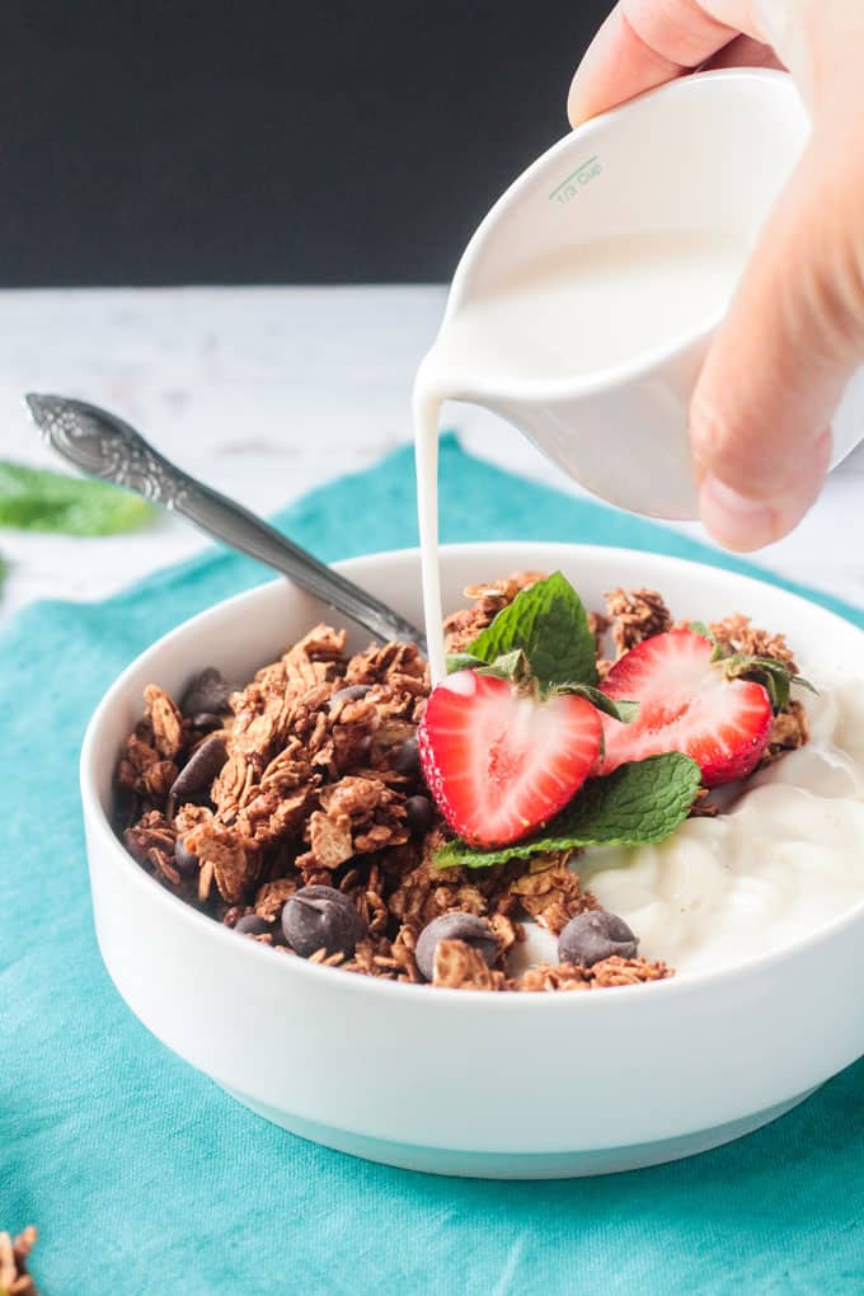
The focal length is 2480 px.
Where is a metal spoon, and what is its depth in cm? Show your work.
Location: (200, 506)
Opposite edges: (24, 397), (425, 646)
Span in the image = sqrt((425 - 24)^2 + (646 - 397)^2) = 472 px
Actual span ≈ 9.2 cm
Distance from the camera = focal length * actual span / span in the image = 2480 * 9.2 / 472 = 48.3 cm
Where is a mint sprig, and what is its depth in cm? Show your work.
Location: (604, 815)
Opposite edges: (438, 865), (700, 778)
Span in the image = sqrt((700 - 438)^2 + (865 - 778)^2) = 276 px
Actual span ≈ 4.6 cm
Distance from the camera = focal length * actual span / span in the image = 2480 * 4.6 / 276 = 41.3 cm
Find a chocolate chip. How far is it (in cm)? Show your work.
Location: (322, 921)
Opposite edges: (282, 910), (366, 933)
Span in the image = sqrt((366 - 282)^2 + (933 - 910)^2) = 87 px
Actual span ≈ 1.4 cm
Distance from the camera = focal length * actual span / span in the image = 2480 * 1.4 / 87 = 39.9 cm
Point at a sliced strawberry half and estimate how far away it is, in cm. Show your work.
Location: (505, 756)
Opposite edges: (419, 757), (599, 751)
Span in the image = sqrt((599 - 419)^2 + (757 - 751)^2) = 180 px
Actual span ≈ 3.0 cm
Distance from the camera = focal length * actual span / span in the image = 2480 * 3.0 / 180 = 41.3 cm
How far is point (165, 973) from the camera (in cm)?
38.7
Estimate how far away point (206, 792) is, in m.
0.440
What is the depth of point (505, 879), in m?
0.412
